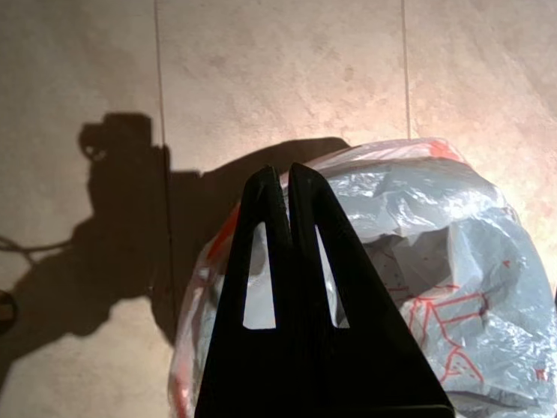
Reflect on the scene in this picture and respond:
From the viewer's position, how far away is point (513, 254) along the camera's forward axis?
351 millimetres

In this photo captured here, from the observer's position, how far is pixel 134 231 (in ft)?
1.929

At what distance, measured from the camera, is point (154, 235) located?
59.1cm

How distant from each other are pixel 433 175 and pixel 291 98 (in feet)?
0.971

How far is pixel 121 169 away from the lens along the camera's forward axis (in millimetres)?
581

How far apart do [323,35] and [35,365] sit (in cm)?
54.2

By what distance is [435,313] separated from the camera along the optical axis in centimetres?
38.0

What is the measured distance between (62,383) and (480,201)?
52.4cm

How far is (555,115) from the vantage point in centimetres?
64.3

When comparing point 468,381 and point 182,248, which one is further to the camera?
point 182,248

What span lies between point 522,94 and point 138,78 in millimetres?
484

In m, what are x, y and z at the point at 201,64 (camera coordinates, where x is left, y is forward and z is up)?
(0.095, 0.584, 0.176)

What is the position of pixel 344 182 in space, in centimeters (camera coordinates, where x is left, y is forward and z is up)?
(-4.4, 33.8, 1.8)

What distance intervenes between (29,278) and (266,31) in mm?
420

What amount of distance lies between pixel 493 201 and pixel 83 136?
454mm

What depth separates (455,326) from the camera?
376mm

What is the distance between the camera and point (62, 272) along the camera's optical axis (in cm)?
58.0

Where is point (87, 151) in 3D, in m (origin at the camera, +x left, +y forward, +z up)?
(0.234, 0.574, 0.071)

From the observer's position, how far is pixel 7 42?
1.821 feet

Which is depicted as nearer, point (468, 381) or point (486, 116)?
point (468, 381)
